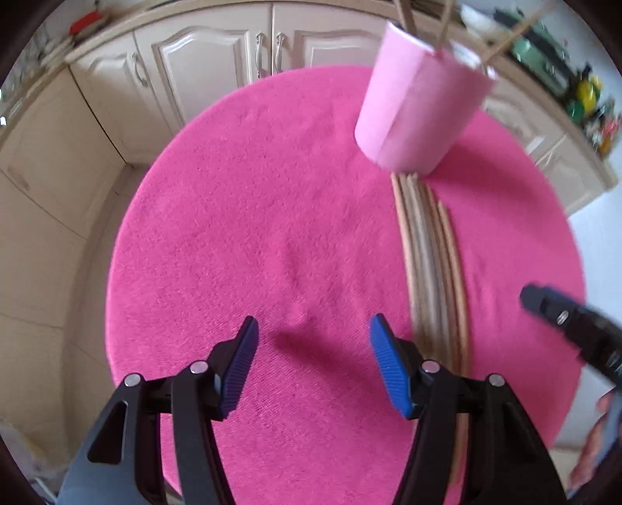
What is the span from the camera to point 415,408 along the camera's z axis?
6.3 centimetres

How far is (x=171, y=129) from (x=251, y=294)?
0.883m

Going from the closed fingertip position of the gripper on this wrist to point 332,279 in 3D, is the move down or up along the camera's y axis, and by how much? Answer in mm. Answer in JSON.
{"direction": "up", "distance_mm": 23}

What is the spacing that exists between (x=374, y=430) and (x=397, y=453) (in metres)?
0.028

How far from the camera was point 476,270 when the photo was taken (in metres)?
0.155

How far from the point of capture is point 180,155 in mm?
163

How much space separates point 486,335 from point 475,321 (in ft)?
0.056

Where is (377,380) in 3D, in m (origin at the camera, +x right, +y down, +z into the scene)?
(0.038, 0.071, 0.126)

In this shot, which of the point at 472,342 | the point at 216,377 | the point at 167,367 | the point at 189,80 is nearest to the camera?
the point at 216,377

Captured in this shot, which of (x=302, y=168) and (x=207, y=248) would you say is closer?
(x=207, y=248)

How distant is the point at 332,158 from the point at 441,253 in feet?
0.355

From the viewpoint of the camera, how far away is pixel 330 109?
19.4 cm

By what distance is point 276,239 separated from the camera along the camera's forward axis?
14.7 cm

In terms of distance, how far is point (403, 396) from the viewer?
0.226 ft

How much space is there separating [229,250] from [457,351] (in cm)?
16.4

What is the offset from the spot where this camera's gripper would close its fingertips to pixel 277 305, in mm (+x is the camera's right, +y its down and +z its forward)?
(-20, -9, 4)

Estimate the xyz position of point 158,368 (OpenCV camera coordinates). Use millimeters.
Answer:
(-95, 67, 114)

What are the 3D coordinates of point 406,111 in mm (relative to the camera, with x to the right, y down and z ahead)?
(58, -93, 120)

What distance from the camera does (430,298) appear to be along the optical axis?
0.140 m

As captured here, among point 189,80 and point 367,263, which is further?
point 189,80

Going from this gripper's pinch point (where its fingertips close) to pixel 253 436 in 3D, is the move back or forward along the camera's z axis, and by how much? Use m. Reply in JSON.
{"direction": "back", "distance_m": 0.022}

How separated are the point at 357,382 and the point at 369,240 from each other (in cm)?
9.0

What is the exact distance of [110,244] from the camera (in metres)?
0.809

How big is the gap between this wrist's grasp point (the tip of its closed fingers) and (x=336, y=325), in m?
0.014

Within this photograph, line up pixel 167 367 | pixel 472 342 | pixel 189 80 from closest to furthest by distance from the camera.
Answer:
pixel 167 367, pixel 472 342, pixel 189 80

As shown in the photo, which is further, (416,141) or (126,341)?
(416,141)

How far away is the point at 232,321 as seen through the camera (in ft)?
0.423
